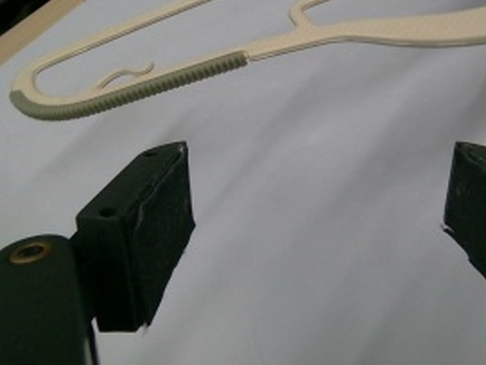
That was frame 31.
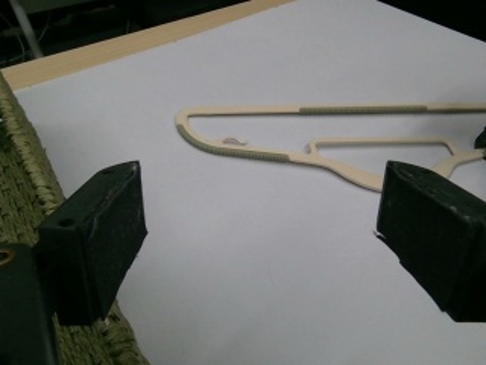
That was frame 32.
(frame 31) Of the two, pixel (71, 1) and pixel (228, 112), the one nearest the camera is pixel (228, 112).
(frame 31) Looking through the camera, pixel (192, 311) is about 18 centimetres away.
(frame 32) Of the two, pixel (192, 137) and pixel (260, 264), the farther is pixel (192, 137).
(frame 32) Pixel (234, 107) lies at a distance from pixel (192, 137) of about 7 centimetres.
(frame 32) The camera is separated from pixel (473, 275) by 7 centimetres.
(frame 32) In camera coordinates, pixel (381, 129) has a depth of 36 centimetres.
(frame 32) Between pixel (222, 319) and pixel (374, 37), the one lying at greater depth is pixel (374, 37).
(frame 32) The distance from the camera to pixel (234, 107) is 37 centimetres.
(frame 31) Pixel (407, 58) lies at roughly 23 centimetres from the camera.
